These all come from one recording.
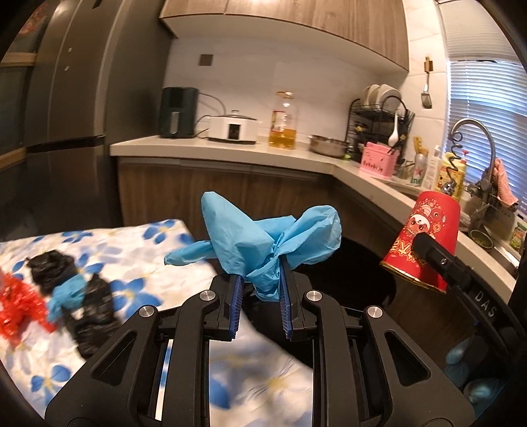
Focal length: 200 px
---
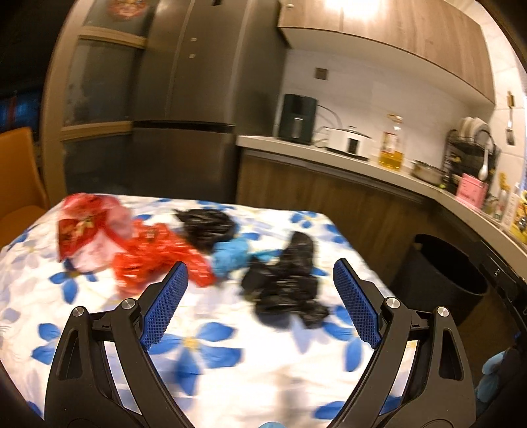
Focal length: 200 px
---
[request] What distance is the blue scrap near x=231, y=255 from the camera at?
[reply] About 253 millimetres
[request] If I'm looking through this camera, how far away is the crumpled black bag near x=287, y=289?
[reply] About 202 millimetres
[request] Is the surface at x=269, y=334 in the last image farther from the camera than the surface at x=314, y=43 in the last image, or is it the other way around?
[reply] The surface at x=314, y=43 in the last image
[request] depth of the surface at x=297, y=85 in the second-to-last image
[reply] About 1147 millimetres
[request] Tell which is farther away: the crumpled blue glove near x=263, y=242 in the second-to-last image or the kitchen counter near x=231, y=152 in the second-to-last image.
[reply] The kitchen counter
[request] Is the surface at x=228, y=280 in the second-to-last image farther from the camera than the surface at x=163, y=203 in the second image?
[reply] No
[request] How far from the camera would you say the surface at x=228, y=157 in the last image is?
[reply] About 885 millimetres
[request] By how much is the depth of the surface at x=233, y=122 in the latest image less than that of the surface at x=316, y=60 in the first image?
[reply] 236 millimetres
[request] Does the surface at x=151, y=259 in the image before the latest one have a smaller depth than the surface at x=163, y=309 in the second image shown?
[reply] No
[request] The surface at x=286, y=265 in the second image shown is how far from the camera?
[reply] About 218 millimetres
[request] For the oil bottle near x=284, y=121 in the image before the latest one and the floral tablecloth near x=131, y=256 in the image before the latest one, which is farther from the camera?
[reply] The oil bottle
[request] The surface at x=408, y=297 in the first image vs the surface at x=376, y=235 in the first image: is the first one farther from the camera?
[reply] No
